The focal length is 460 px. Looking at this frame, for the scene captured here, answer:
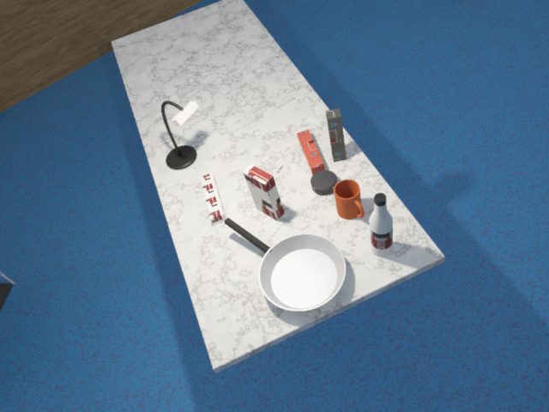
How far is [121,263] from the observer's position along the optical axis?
7.326 ft

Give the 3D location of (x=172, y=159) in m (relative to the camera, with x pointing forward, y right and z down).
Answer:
(1.671, -0.362, -0.167)

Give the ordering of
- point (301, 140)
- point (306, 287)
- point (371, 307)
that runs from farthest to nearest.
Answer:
1. point (371, 307)
2. point (301, 140)
3. point (306, 287)

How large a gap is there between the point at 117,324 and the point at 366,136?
1.510 m

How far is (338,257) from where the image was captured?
4.163ft

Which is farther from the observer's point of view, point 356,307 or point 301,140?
point 356,307

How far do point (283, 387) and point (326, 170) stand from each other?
83.8 centimetres

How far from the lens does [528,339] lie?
1.632m

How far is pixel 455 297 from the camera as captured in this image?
178.7 cm

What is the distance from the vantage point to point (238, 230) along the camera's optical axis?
135.4 cm

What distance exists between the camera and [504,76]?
8.200ft

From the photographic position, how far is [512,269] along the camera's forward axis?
5.935 feet

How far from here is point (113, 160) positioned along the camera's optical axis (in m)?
2.714

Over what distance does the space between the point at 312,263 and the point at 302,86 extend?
813 millimetres

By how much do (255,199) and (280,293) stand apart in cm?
31.6

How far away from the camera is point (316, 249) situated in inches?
52.26

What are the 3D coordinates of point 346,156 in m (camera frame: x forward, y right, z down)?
(1.514, 0.237, -0.163)

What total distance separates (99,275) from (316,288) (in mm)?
1348

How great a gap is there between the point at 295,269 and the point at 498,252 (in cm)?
103.6

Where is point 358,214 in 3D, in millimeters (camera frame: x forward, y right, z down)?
(1346, 249, 24)

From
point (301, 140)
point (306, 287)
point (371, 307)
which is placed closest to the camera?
point (306, 287)

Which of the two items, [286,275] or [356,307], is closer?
[286,275]

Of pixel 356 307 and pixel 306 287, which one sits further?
pixel 356 307
